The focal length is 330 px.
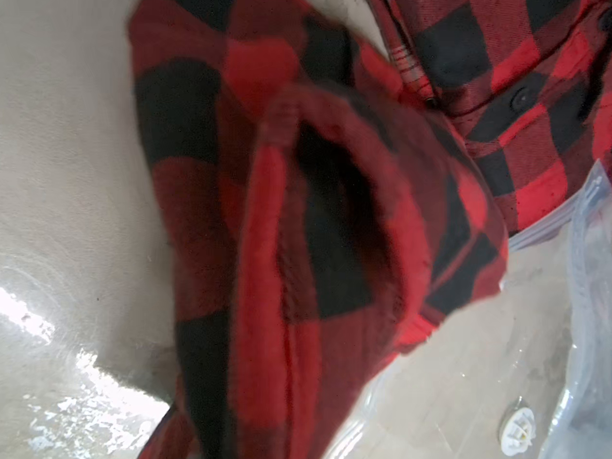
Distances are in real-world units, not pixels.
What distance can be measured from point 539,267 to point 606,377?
0.260 m

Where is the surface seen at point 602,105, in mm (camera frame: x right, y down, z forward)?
(192, -76, 249)

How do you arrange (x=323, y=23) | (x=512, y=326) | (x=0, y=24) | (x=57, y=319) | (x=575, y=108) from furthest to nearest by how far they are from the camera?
1. (x=512, y=326)
2. (x=575, y=108)
3. (x=323, y=23)
4. (x=57, y=319)
5. (x=0, y=24)

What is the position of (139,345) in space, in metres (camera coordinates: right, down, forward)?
(-0.098, 0.064, 0.178)

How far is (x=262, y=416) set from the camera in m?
0.070

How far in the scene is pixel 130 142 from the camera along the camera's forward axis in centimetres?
16.1

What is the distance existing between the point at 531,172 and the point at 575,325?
0.988 feet

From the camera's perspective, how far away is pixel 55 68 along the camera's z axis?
140 millimetres

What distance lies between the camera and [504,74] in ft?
0.698

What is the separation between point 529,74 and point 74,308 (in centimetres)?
28.8

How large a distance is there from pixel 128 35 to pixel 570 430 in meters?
0.641

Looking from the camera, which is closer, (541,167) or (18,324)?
(18,324)

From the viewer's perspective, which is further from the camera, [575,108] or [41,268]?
[575,108]

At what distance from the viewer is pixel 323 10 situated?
206mm

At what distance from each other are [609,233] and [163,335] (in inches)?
20.08

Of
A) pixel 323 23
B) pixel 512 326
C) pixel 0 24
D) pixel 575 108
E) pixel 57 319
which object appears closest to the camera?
pixel 0 24

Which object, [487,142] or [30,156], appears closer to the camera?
[30,156]

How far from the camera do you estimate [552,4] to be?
0.216m

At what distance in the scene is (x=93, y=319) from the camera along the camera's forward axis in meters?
0.163

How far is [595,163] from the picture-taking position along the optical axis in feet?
0.900

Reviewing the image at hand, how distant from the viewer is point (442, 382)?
32.9 cm

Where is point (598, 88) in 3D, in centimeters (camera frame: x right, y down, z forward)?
(18.1, -8.2, 23.7)
